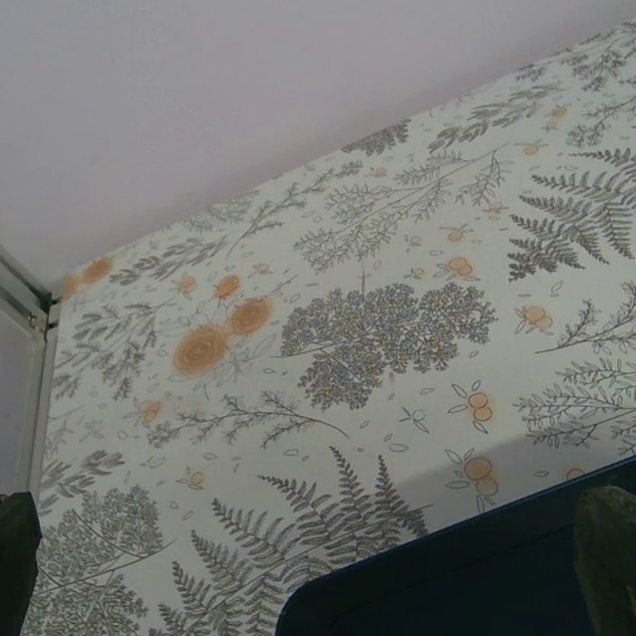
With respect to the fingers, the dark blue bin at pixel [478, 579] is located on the right.
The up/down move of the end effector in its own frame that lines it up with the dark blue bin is 13.2 cm down.
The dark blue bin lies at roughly 24.2 cm from the camera.
